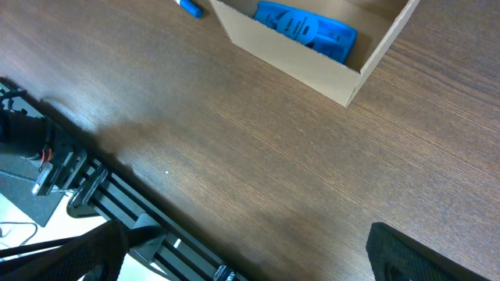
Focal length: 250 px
Would you need to slide right to line up with the blue pen? (yes/no) -> no
Gripper frame: the blue pen's up/down offset from the tool axis? Round it. -> up: 3 inches
what's the forward distance to the blue pen from the fingertips along the approach axis
Round it. -> 14 inches
